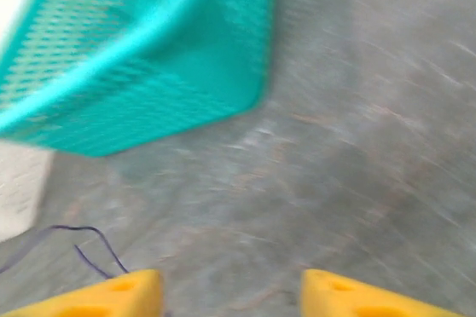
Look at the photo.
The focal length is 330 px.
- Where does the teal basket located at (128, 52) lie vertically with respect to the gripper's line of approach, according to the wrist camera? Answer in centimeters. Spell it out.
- Up by five centimetres.
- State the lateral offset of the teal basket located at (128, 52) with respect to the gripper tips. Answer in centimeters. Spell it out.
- Left by four centimetres.
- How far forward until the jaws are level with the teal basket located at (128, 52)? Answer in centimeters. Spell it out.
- Seven centimetres.
